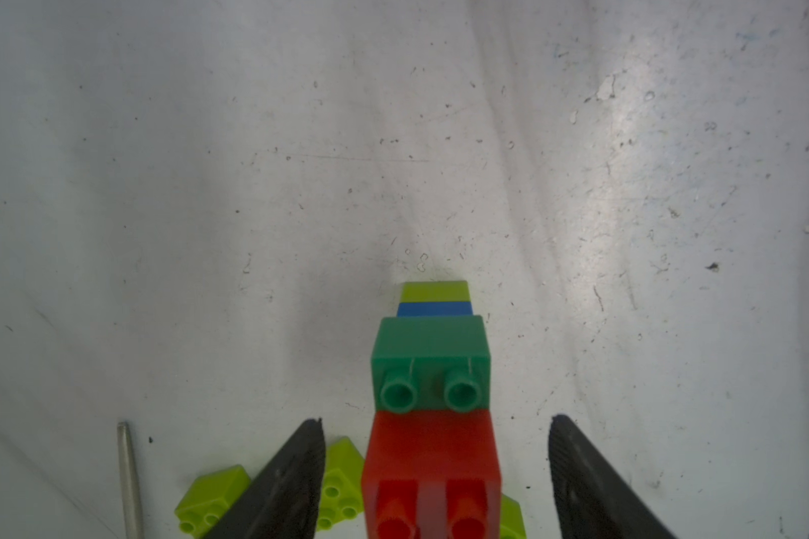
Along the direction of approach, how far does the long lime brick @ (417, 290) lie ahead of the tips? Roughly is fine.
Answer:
6 centimetres
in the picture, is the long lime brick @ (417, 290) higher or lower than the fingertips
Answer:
higher
